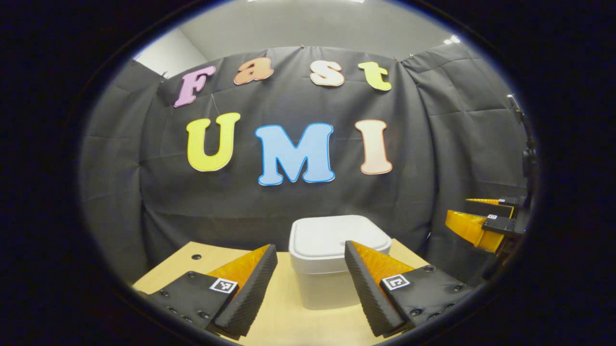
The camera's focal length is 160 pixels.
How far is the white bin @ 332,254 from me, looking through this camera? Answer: 27 centimetres
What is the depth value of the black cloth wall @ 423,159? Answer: 75 centimetres
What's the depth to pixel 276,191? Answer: 78 centimetres
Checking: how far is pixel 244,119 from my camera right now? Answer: 75 centimetres
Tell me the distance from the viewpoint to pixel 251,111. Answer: 75 centimetres
